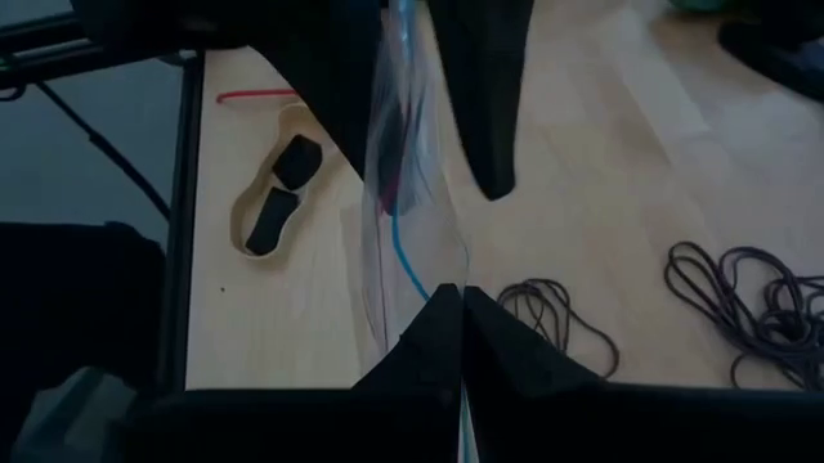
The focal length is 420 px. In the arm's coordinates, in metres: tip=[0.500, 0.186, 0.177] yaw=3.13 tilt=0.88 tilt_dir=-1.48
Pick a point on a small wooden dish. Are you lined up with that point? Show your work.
Small wooden dish: pixel (241, 224)
Spot straight below the gripper: (466, 398)
Offset right in the image: about -0.165 m
Offset up in the image: about 0.126 m
Image right, in the arm's axes = (cos(yaw), sin(yaw)) = (cos(3.13), sin(3.13)) = (-1.000, 0.012)
Image up, in the arm's axes = (-sin(yaw), cos(yaw)) = (-0.012, -1.000)
Move = offset right * image right + offset up * image up = -0.165 * (-1.000, 0.012) + 0.126 * (-0.012, -1.000) = (0.163, -0.128) m
New position = tip + move = (0.500, 0.186) + (0.163, -0.128) = (0.663, 0.058) m
Length of the move = sqrt(0.163^2 + (-0.128)^2) = 0.207 m
Lined up (within 0.02 m)? 0.207 >= 0.02, so no
